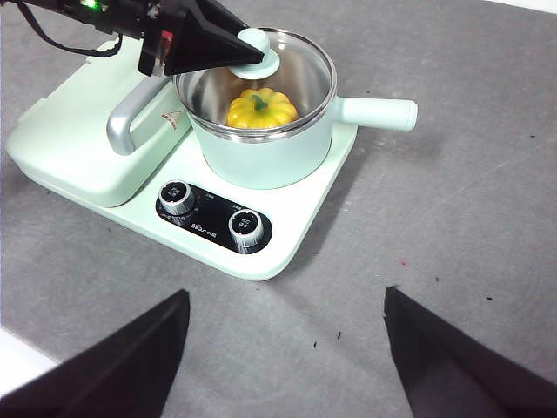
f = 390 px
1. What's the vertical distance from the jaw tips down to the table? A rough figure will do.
286 mm
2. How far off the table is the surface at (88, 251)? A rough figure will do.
0 mm
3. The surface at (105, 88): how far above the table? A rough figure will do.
90 mm
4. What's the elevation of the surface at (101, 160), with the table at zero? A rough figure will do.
90 mm
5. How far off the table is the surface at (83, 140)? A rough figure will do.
90 mm
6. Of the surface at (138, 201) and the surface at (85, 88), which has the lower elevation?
the surface at (138, 201)
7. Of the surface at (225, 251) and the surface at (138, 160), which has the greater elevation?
the surface at (138, 160)
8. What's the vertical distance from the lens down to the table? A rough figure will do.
406 mm
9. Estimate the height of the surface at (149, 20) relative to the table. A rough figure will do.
221 mm
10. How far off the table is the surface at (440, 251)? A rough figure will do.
0 mm
